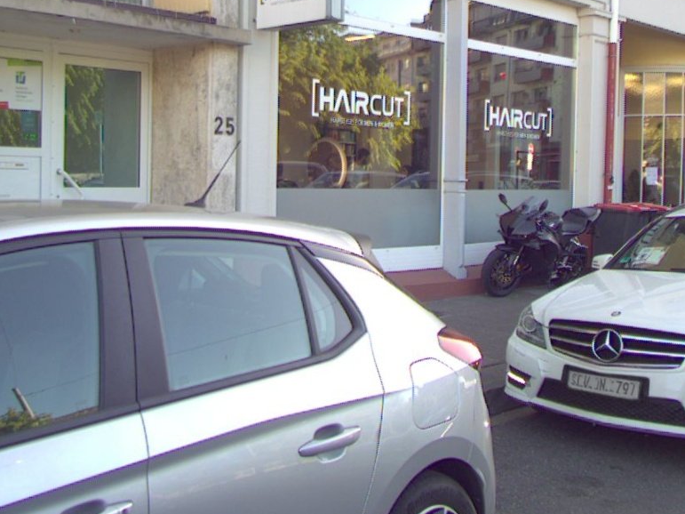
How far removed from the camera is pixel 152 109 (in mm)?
8109

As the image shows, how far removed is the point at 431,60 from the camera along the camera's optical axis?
33.4ft

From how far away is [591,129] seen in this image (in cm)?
1238

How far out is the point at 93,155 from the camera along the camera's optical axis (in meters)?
8.93

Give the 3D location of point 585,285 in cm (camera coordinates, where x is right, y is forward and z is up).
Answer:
(156, 596, -17)

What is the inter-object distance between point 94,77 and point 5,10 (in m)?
2.55

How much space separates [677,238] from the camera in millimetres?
7112

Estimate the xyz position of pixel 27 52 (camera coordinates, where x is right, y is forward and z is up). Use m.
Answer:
(-2.68, 7.17, 1.67)

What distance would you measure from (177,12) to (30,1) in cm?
132

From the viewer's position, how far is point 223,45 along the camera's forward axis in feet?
24.8

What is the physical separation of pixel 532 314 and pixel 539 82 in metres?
7.14

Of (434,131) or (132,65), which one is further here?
(434,131)

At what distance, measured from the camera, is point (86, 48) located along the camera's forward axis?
24.8ft

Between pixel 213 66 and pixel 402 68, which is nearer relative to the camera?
pixel 213 66

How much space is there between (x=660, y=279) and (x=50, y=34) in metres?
5.14

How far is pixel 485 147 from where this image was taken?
607 inches

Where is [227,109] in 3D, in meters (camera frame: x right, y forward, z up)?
(-1.03, 7.66, 1.25)

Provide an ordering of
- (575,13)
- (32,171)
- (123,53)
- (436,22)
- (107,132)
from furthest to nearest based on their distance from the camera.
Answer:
(575,13) → (436,22) → (107,132) → (123,53) → (32,171)

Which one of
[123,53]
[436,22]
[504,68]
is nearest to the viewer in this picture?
[123,53]

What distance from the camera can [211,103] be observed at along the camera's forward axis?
7590 mm

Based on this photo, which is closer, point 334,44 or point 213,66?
point 213,66

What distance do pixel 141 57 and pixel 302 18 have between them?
161cm

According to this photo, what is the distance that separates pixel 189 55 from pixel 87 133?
191 cm
